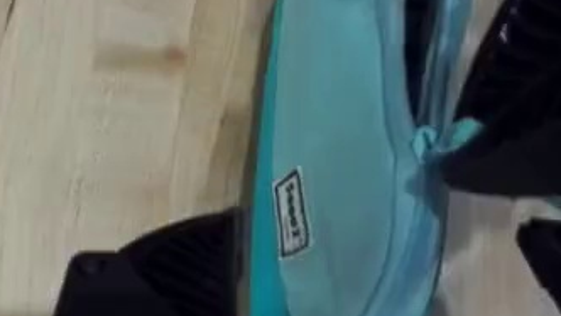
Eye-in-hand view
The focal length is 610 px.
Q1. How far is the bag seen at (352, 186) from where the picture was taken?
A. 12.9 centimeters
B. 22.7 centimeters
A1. B

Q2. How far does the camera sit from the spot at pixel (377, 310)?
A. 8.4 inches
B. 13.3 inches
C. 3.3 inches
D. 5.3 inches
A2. A

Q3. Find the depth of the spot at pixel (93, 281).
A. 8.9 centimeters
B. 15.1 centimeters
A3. B

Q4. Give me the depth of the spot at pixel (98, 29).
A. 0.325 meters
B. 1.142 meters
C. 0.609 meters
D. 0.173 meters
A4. A

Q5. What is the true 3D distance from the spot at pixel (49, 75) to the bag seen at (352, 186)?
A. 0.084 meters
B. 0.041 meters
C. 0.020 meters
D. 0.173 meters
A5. D

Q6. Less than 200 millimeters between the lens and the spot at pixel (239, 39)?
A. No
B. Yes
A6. A

